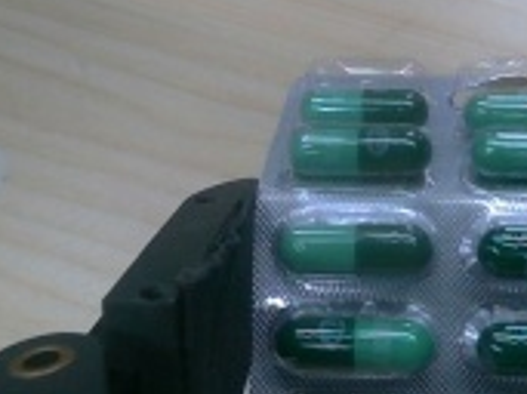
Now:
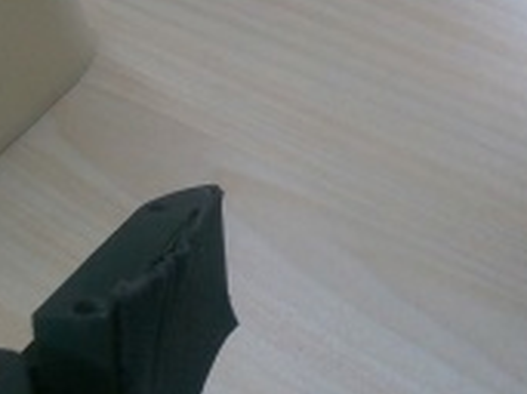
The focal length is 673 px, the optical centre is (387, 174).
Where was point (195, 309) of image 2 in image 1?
on the gripper
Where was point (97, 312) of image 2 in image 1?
on the gripper
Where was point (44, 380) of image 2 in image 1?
on the gripper
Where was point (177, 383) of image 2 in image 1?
on the gripper
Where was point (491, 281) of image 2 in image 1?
out of view
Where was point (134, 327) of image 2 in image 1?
on the gripper
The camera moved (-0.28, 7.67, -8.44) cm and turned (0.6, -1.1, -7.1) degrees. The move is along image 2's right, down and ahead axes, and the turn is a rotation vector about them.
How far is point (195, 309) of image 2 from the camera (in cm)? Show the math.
In image 1: it moves with the camera, so can't triangulate
Depth by eye ≈ 8.5 cm
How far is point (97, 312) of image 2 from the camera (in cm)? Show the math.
In image 1: it moves with the camera, so can't triangulate
Depth by eye ≈ 6.5 cm
